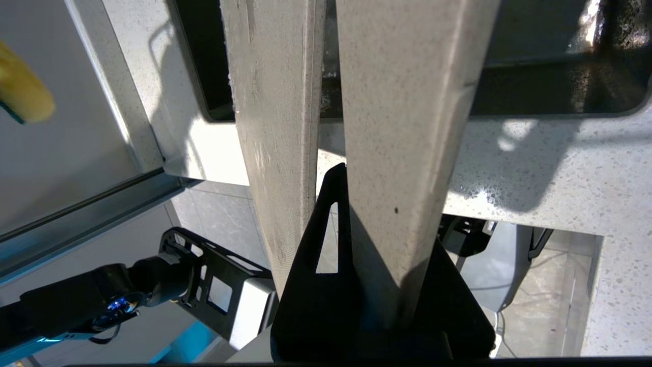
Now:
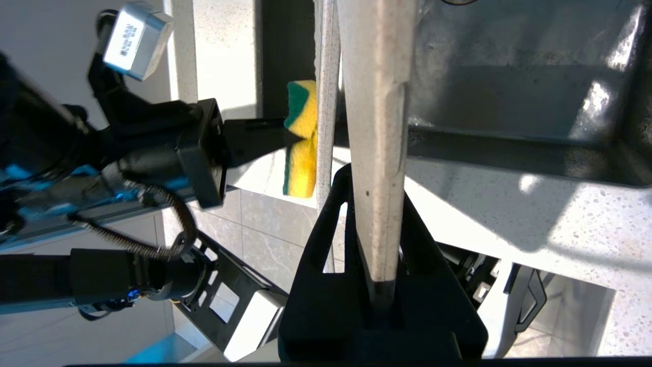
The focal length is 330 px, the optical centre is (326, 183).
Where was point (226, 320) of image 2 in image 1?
[225, 310]
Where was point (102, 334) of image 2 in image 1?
[148, 320]
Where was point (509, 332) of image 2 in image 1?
[522, 260]
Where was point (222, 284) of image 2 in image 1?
[214, 277]
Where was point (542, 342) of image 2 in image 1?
[559, 261]
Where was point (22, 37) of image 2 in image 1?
out of view
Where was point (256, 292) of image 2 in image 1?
[246, 281]
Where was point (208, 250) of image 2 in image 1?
[193, 246]
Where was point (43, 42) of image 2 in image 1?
out of view
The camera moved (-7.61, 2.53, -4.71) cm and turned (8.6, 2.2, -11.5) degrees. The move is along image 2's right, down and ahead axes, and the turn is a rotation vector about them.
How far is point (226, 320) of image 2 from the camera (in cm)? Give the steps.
Match in image 1: (225, 310)
Lens distortion: small
Without the rotation = (225, 310) rotated by (-8.6, -2.2, 11.5) degrees = (173, 346)
Disparity in x = 173 − 226 = -53 px
Pixels from centre = 173 − 326 = -153 px
Depth = (focal length × move right − pixels from centre × move ahead) ÷ disparity = (330 × (-7.61) − (-153) × (-4.71)) ÷ (-53) = (-2511.3 − 720.63) ÷ (-53) = -3231.93 ÷ (-53) = 61.0 cm
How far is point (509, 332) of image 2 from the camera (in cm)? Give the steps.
Match in image 1: (522, 260)
Lens distortion: small
Without the rotation = (522, 260) rotated by (-8.6, -2.2, 11.5) degrees = (491, 350)
Disparity in x = 491 − 509 = -18 px
Pixels from centre = 491 − 326 = 165 px
Depth = (focal length × move right − pixels from centre × move ahead) ÷ disparity = (330 × (-7.61) − 165 × (-4.71)) ÷ (-18) = (-2511.3 − (-777.15)) ÷ (-18) = -1734.15 ÷ (-18) = 96.3 cm
